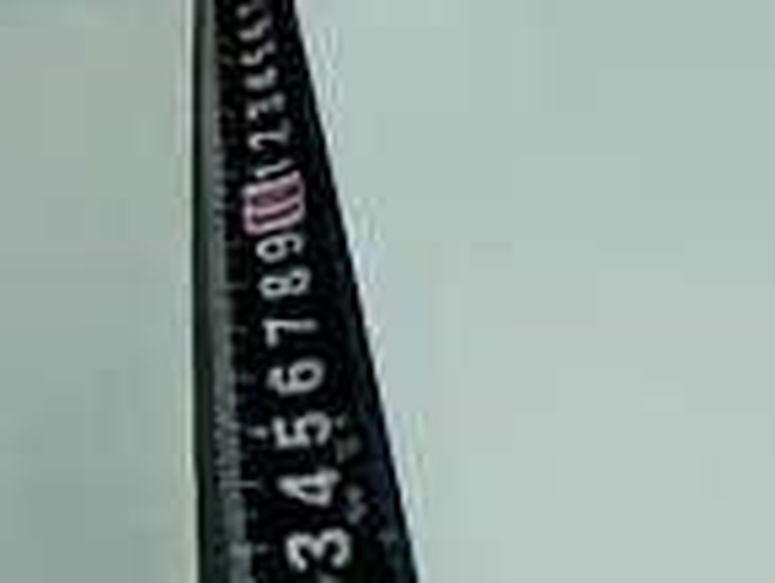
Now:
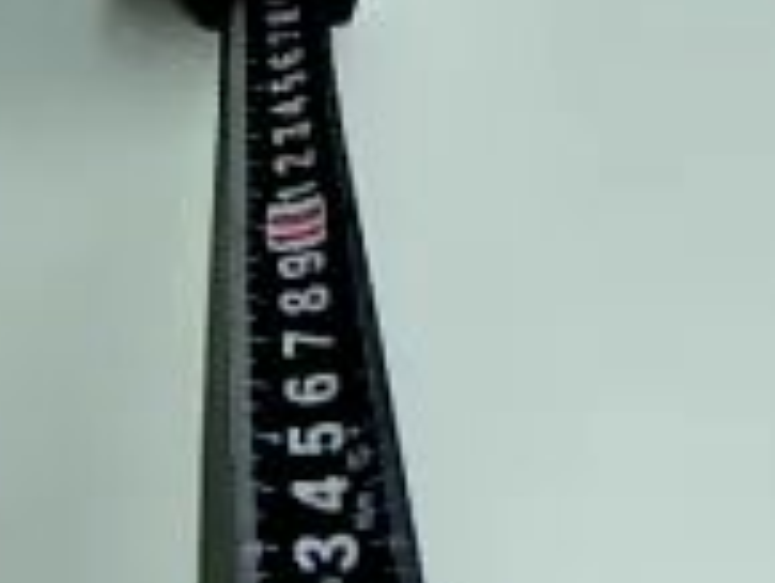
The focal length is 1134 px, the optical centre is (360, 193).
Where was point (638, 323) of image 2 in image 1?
[549, 99]
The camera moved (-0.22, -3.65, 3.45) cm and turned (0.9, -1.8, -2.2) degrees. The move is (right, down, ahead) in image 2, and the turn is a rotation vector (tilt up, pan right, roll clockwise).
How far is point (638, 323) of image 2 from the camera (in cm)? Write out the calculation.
Match in image 1: (549, 99)
Lens distortion: too large to triangulate
Estimated depth ≈ 19.2 cm
